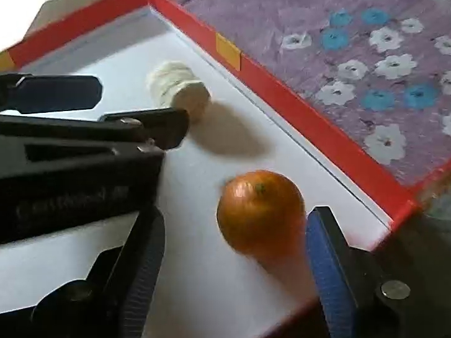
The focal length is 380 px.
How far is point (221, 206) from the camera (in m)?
0.141
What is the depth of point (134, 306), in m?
0.076
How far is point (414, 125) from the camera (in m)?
0.190
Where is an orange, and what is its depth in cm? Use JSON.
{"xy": [262, 210], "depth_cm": 13.2}
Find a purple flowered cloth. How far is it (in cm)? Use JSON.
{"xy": [427, 42], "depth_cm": 23.1}
